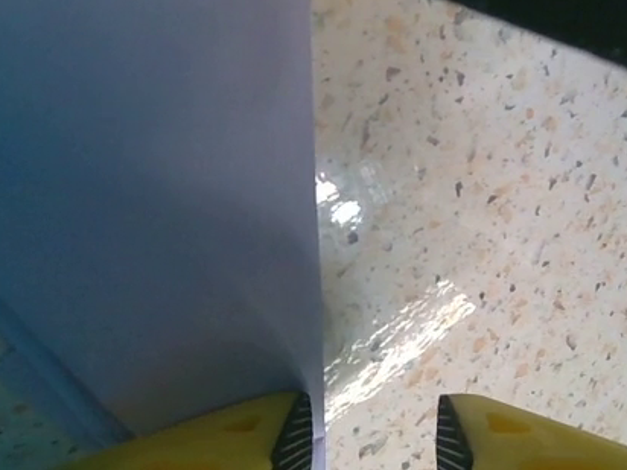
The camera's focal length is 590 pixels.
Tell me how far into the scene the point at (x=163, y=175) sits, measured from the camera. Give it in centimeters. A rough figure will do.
Its depth is about 7 cm.
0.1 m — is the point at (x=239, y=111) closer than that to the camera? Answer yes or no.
yes
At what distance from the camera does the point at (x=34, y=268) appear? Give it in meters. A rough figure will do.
The camera is 0.07 m from the point at (x=34, y=268).
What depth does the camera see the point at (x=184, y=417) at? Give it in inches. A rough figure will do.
Maybe 3 in.
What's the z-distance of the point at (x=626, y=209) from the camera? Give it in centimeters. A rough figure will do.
Looks like 13 cm.
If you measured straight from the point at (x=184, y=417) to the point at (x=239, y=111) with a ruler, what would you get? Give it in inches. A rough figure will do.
approx 2 in
